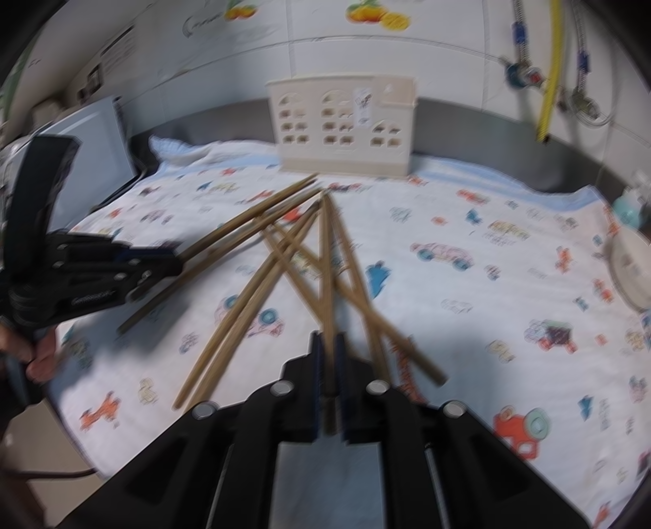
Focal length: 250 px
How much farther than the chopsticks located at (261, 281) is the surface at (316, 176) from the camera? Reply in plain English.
Around 13.6 centimetres, I think.
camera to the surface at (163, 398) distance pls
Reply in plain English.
Approximately 12.2 centimetres.
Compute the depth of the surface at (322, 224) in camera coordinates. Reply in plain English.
22.6 centimetres from the camera.
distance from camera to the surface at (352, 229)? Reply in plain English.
The camera is 23.1 centimetres from the surface at (352, 229).
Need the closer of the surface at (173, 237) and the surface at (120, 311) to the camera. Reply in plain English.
The surface at (120, 311) is closer.
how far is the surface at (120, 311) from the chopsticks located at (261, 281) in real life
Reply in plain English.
Roughly 14.4 centimetres.
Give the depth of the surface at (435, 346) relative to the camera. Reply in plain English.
That's 14.3 centimetres.
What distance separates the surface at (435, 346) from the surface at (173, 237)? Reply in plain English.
27.8 centimetres
